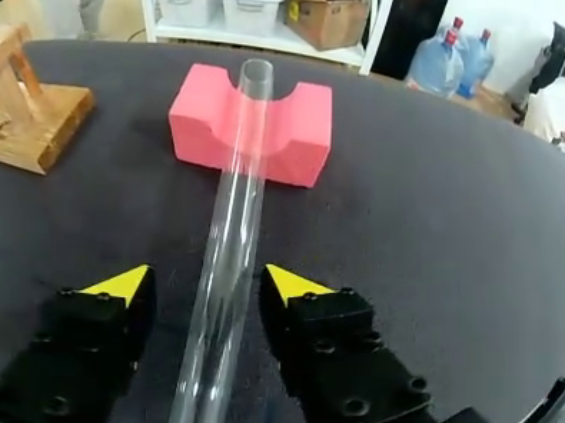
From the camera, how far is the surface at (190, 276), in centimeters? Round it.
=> 13 cm
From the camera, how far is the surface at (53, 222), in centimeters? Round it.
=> 13 cm
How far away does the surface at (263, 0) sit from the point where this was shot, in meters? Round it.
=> 1.11 m
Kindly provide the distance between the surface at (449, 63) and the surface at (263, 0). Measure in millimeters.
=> 907 mm
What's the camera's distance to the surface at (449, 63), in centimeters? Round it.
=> 112 cm
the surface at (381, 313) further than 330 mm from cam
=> no
